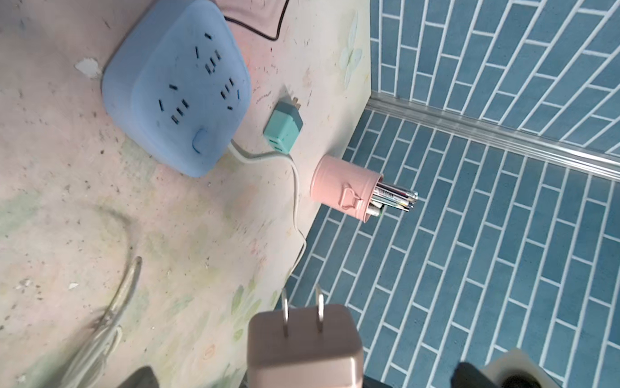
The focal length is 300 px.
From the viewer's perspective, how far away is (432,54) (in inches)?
23.43

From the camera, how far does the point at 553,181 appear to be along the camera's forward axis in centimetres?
64.9

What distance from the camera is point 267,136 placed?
359 mm

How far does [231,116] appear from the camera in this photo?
0.811 feet

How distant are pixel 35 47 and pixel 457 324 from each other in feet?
2.32

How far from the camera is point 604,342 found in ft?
1.80

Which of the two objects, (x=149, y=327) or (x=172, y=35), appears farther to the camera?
(x=149, y=327)

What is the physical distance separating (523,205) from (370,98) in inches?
16.05

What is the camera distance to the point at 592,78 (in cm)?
49.9

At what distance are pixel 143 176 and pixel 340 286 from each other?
541 mm

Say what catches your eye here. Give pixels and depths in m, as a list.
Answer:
- blue power strip [176,90]: 0.193 m

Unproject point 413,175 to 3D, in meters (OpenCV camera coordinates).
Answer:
(0.243, -0.039, 0.722)

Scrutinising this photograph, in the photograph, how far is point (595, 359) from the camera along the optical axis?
0.54 meters

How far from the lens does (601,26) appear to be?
43.1cm

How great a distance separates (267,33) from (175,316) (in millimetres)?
294

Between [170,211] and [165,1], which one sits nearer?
[165,1]

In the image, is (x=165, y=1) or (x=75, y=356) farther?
(x=75, y=356)

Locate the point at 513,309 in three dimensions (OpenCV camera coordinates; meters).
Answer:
(0.397, 0.212, 0.596)
